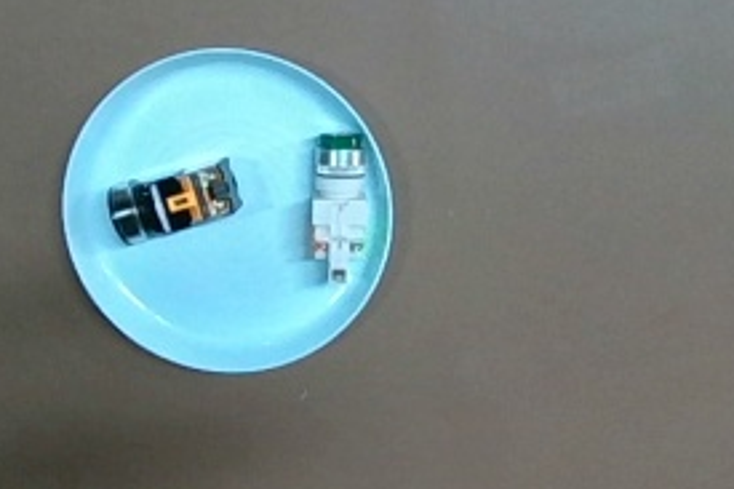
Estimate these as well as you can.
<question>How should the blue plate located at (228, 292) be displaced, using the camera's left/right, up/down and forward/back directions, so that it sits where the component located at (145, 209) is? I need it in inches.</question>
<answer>1.6 in left, then 1.8 in up, then 1.5 in back</answer>
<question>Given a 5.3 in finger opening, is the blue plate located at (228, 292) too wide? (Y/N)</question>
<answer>Y</answer>
